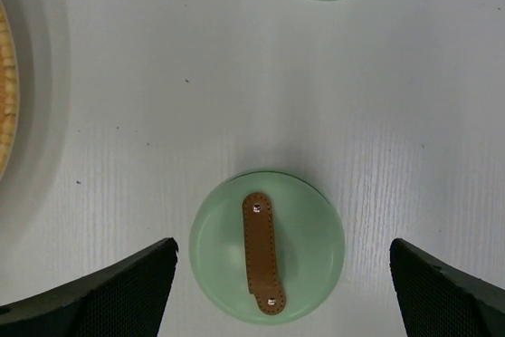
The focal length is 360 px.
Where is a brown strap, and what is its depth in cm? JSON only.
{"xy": [264, 283], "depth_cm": 21.3}
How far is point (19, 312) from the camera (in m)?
0.076
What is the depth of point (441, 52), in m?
0.240
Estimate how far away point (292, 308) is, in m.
0.237
